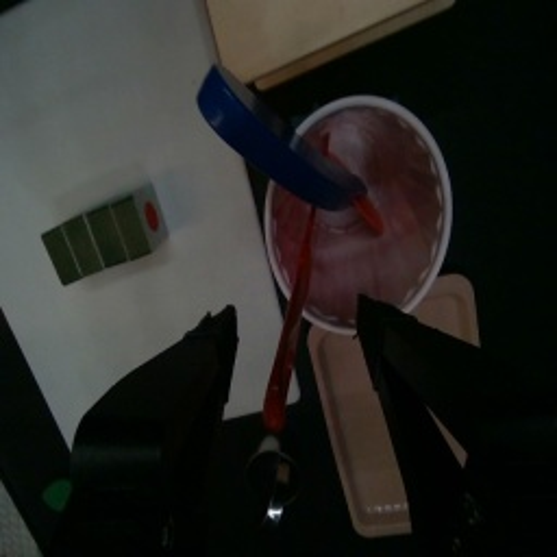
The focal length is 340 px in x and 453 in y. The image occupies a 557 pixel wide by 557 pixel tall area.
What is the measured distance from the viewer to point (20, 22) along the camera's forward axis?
260mm

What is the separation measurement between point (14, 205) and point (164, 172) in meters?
0.15

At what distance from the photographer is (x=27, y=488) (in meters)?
0.43

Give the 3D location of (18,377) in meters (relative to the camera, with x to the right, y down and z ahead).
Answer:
(-0.288, 0.081, 0.370)

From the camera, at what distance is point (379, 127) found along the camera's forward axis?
216 mm

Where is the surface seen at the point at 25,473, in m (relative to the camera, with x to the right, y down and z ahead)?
(-0.317, 0.180, 0.418)

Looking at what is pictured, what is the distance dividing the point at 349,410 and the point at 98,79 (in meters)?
0.32

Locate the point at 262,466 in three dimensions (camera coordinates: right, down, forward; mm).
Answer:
(-21, 155, 375)

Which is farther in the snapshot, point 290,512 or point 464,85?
point 290,512

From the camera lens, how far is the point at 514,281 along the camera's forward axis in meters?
0.30

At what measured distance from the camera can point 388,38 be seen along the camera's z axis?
0.25 m

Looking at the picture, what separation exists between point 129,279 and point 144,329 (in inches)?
1.64

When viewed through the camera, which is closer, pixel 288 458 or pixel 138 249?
pixel 138 249

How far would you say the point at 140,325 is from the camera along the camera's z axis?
1.109 ft

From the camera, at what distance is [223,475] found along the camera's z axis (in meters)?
0.40

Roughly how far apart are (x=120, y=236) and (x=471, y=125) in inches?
11.13

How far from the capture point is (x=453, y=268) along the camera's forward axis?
0.973 ft

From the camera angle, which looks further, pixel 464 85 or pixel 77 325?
pixel 77 325

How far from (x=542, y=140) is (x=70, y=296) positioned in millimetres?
426

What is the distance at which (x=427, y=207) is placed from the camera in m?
0.21

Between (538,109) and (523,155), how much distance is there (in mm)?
25
